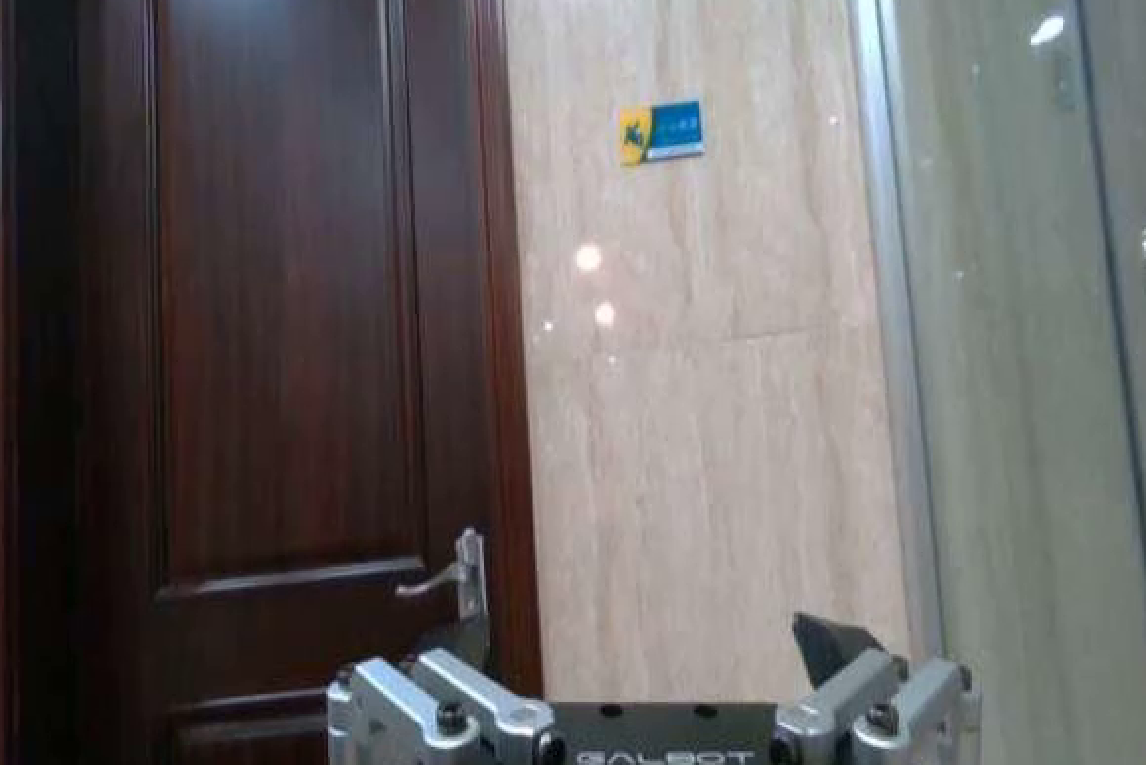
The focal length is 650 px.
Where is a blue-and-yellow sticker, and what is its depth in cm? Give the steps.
Pixel: (668, 131)
Edges: (620, 138), (702, 128)
Span in pixels = sqrt((702 - 620)^2 + (138 - 128)^2) = 83 px
Actual span ≈ 12.2 cm
Distance from the camera = focal length * actual span / span in pixels = 650 * 12.2 / 83 = 95.5 cm
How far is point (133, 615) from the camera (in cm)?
103.4
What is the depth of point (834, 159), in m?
0.94
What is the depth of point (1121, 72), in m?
0.51
